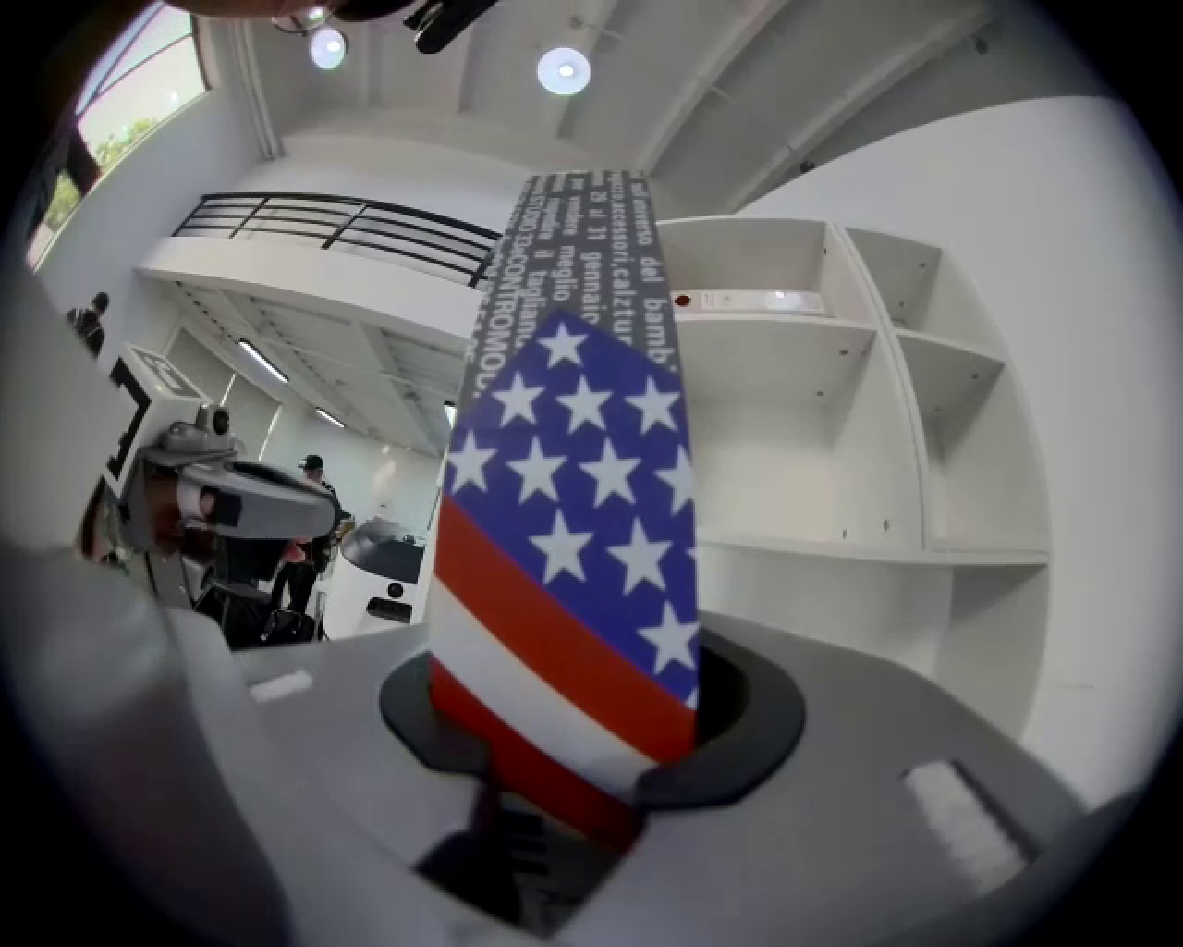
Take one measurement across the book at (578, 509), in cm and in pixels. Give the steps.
True span ~ 5.3 cm
Edge pixels: (440, 509), (692, 509)
Span in pixels = 692 - 440 = 252 px
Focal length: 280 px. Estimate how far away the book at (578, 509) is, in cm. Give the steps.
Depth = focal length * true span / span in pixels = 280 * 5.3 / 252 = 5.9 cm
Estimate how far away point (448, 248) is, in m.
2.006
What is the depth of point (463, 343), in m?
1.864
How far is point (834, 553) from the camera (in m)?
0.245
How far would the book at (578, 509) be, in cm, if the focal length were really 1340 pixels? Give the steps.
Depth = focal length * true span / span in pixels = 1340 * 5.3 / 252 = 28.2 cm
